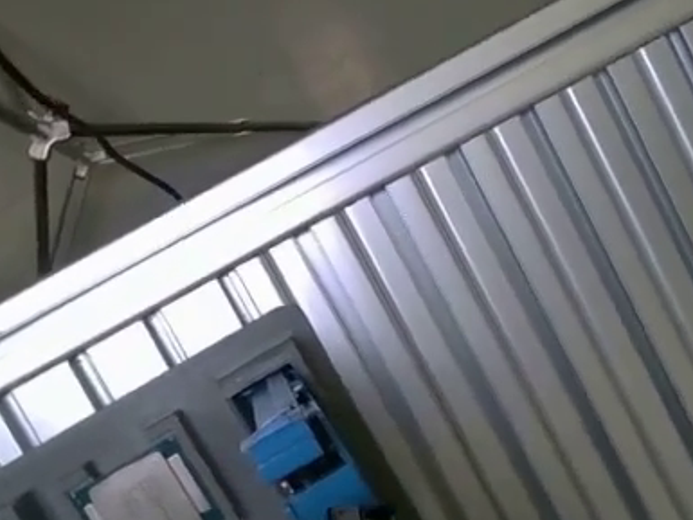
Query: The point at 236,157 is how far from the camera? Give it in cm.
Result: 111 centimetres.
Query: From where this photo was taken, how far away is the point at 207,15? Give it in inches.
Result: 45 inches.
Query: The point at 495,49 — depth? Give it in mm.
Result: 349 millimetres.
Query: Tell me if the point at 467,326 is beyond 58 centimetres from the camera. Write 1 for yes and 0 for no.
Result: 0
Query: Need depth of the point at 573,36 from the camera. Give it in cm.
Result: 36 centimetres.
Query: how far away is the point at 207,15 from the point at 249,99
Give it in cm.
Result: 15 centimetres.
